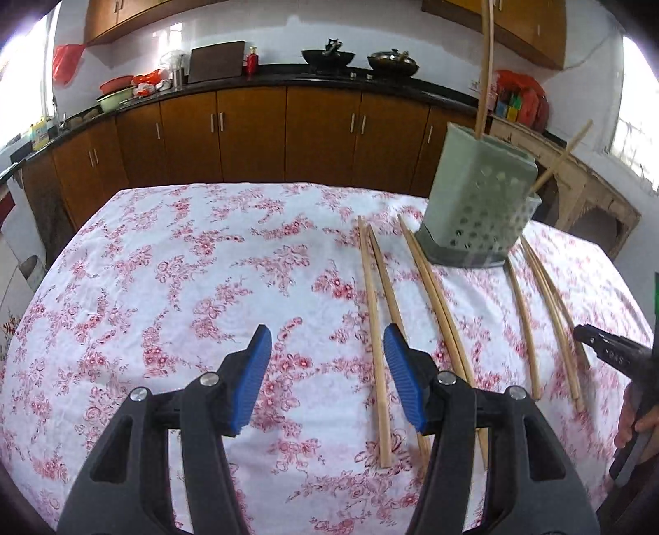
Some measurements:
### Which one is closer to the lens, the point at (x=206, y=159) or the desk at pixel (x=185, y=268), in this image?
The desk at pixel (x=185, y=268).

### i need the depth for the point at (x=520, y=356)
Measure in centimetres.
18.2 cm.

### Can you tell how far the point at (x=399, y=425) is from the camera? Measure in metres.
0.142 m.

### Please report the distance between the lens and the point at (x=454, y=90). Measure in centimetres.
138.9 cm.

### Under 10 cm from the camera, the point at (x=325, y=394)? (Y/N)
N.

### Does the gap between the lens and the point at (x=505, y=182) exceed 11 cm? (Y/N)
Y.

